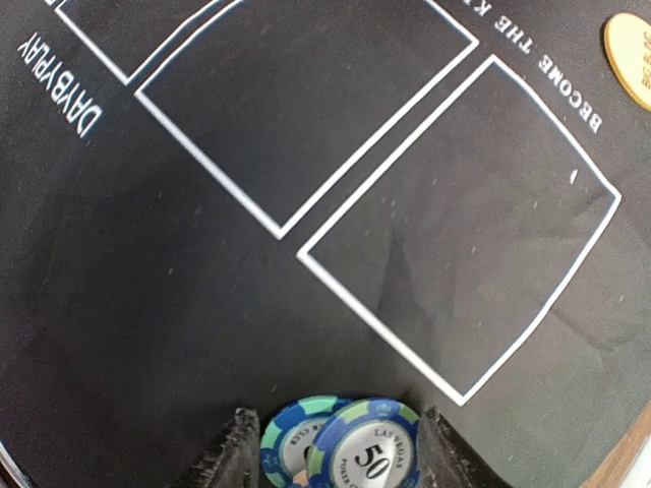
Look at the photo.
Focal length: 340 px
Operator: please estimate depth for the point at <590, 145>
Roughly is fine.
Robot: About 4in
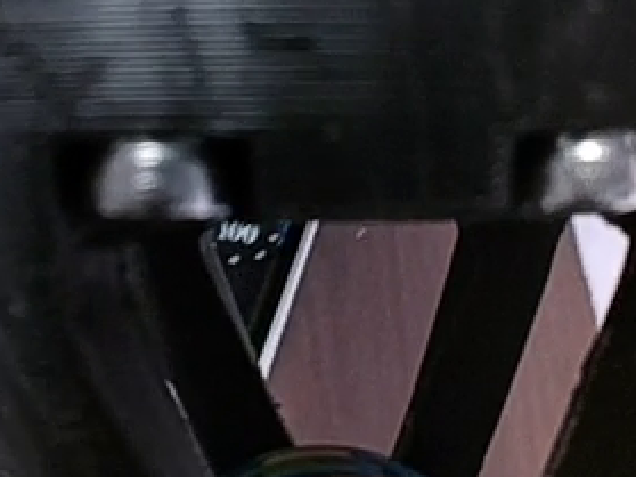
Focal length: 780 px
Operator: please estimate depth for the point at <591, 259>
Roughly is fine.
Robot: About 22in
